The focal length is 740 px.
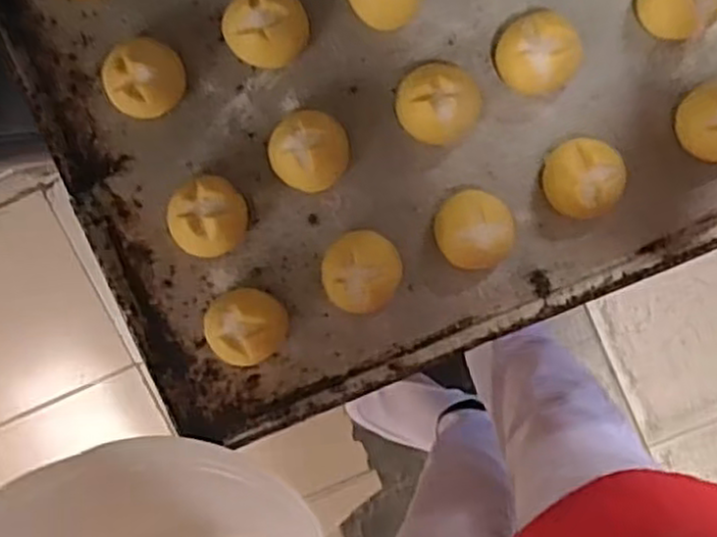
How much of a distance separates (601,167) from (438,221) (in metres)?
0.088

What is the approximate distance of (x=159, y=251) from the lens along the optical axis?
0.403m

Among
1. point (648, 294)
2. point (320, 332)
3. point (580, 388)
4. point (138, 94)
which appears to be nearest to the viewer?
point (138, 94)

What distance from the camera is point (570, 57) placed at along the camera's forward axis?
0.368m

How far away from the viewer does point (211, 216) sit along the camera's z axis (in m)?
0.375

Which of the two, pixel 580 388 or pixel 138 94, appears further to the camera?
pixel 580 388

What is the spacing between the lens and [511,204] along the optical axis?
0.400 meters

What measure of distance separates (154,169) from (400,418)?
2.477 feet

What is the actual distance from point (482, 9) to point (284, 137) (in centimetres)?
12.7

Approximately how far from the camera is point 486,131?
15.70 inches

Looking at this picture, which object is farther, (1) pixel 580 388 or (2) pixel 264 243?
(1) pixel 580 388

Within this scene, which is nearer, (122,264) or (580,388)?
(122,264)

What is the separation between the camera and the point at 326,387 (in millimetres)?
409

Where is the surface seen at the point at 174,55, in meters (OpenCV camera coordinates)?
(-0.096, -0.111, 0.384)

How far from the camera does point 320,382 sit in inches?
16.09

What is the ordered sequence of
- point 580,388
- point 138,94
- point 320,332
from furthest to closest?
point 580,388, point 320,332, point 138,94

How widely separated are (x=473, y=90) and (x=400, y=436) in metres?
0.780

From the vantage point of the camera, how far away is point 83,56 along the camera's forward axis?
15.60 inches

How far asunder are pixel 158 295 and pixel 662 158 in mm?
284

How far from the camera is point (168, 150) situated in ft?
1.306

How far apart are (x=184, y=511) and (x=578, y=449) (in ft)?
1.324

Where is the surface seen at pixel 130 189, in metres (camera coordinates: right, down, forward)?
(-0.121, -0.042, 0.397)

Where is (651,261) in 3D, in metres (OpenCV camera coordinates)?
(0.157, -0.004, 0.392)
